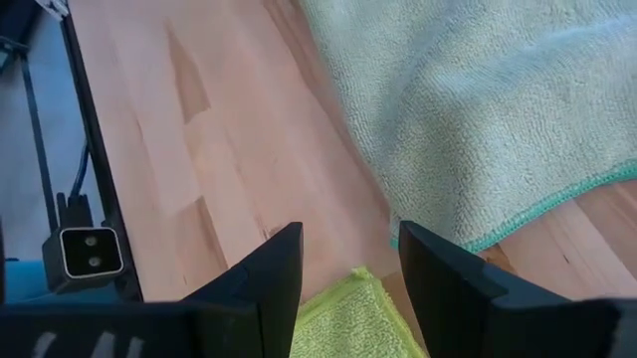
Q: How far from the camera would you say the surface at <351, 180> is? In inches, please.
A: Measured from the camera, the surface at <351, 180> is 8.6 in away.
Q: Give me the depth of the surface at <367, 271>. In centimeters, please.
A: The surface at <367, 271> sits 20.6 cm from the camera.
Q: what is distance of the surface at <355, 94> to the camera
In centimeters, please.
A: The surface at <355, 94> appears at a camera distance of 22.3 cm.
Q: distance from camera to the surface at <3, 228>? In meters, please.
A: The surface at <3, 228> lies at roughly 1.863 m from the camera.
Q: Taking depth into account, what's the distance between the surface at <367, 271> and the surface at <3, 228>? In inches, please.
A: From the surface at <367, 271> to the surface at <3, 228> it is 99.0 in.
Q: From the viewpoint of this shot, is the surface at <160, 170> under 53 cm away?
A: Yes.
